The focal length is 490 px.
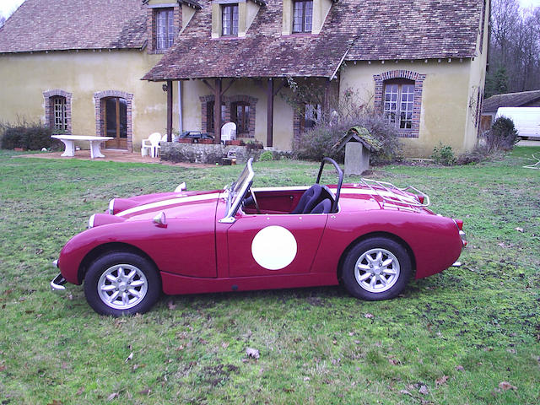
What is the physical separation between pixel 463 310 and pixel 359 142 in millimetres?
7671

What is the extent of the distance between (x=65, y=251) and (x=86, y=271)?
0.25 metres

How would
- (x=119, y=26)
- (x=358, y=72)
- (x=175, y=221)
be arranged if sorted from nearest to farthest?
(x=175, y=221), (x=358, y=72), (x=119, y=26)

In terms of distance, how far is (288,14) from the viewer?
57.5 feet

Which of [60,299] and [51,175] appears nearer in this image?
[60,299]

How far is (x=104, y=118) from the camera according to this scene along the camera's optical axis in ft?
68.7

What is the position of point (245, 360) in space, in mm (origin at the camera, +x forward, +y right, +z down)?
(3508, -179, 1140)

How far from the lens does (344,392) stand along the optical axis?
10.1 feet

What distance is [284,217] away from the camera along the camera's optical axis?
4312 millimetres

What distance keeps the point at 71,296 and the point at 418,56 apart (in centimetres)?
1362

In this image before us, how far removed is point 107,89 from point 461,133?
14.1 m

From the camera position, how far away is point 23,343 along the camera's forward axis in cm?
377

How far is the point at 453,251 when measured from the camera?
444 cm

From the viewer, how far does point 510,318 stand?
4.02 meters

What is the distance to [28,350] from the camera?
3.67 meters

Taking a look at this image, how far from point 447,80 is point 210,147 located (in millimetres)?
8027

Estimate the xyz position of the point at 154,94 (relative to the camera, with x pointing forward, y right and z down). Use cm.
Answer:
(1986, -470, -442)

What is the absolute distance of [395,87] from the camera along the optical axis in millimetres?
16500

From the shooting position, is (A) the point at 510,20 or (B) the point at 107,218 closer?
(B) the point at 107,218

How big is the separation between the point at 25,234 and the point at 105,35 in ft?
52.4

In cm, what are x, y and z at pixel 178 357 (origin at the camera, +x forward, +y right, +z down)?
(356, -67, 113)

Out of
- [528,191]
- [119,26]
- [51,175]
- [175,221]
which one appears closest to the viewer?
[175,221]

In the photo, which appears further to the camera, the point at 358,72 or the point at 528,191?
the point at 358,72
